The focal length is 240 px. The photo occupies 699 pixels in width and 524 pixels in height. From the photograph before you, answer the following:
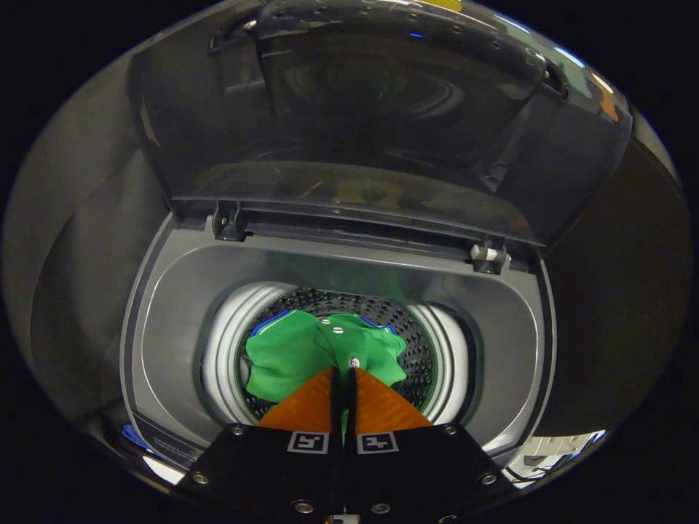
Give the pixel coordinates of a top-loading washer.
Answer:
(170, 320)

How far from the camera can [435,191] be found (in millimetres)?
149

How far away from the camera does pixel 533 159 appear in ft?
0.34

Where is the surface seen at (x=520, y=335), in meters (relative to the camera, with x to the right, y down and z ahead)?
(0.161, 0.077, 0.172)

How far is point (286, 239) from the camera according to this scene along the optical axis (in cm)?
18.9

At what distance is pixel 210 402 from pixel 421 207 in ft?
0.89

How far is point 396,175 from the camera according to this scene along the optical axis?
0.467ft

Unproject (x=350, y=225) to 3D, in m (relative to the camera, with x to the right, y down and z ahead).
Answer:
(0.001, -0.034, 0.188)

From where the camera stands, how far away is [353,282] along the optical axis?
21.3cm

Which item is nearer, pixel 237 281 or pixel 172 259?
pixel 172 259

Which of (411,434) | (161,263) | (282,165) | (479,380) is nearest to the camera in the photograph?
(411,434)

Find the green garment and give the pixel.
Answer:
(285,354)

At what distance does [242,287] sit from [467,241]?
0.722 feet

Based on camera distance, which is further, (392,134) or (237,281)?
(237,281)

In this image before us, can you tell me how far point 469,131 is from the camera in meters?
0.10

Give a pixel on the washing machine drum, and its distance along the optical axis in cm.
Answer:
(413,341), 22.0 cm

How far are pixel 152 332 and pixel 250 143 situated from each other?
0.607ft

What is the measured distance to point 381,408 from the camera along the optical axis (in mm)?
89

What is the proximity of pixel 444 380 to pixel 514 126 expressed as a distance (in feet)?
0.83

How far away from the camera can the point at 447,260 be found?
19.2cm
